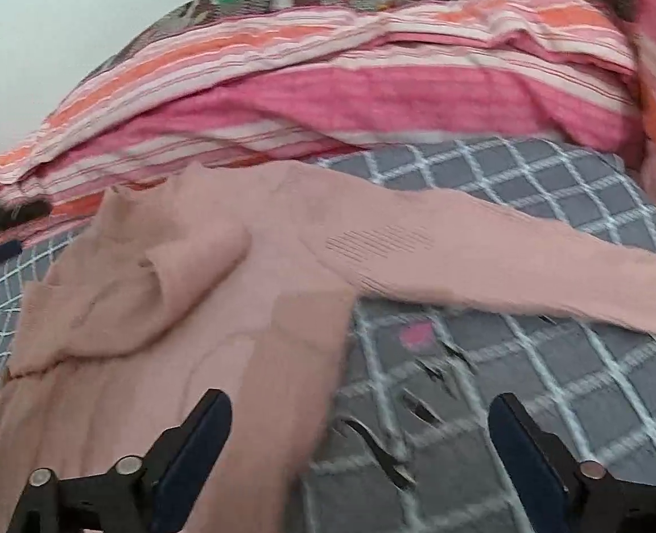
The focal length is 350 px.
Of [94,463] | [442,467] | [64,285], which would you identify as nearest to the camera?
[442,467]

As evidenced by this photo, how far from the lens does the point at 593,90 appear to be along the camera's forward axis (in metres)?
0.262

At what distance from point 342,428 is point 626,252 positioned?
0.236 metres

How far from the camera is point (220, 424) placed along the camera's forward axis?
0.094 meters

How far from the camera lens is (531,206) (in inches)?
9.46

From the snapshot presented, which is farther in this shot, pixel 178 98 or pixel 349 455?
pixel 178 98

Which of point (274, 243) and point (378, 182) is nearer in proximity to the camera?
point (274, 243)

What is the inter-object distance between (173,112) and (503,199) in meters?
0.357

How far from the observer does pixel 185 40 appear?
0.365 metres

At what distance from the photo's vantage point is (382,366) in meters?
0.176

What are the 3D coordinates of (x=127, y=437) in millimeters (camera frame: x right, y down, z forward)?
(-116, 92, 158)

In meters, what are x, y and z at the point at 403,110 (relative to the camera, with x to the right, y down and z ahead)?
(0.071, -0.157, 0.319)

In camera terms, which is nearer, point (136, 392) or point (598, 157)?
point (136, 392)

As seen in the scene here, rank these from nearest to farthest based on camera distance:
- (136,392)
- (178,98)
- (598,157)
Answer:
1. (136,392)
2. (598,157)
3. (178,98)

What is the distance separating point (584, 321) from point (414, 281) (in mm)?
110

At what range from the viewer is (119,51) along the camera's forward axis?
0.440m

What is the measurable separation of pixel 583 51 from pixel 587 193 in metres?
0.170

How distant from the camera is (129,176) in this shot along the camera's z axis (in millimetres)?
398

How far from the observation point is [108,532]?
43 millimetres

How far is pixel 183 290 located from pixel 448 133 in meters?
0.279

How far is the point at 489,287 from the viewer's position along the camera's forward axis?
0.195 meters

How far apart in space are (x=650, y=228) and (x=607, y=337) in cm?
13.7

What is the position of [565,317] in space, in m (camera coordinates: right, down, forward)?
(0.140, 0.028, 0.171)
